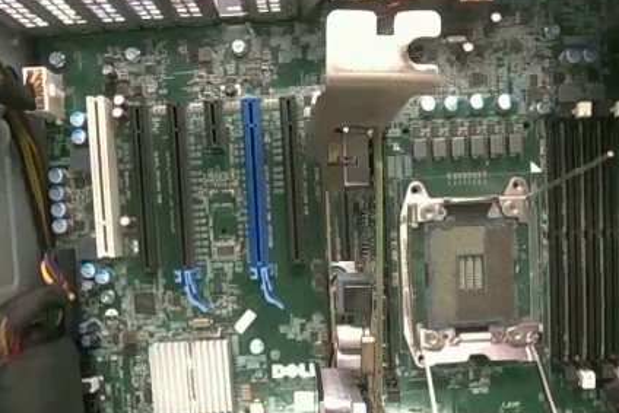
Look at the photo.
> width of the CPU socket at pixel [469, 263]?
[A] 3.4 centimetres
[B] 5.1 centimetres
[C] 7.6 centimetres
C
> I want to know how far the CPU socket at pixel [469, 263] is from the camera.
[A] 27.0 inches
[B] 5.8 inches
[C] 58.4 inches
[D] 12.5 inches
D
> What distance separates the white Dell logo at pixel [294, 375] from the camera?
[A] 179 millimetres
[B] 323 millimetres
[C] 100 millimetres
B
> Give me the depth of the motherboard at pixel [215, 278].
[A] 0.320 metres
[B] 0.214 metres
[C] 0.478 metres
A
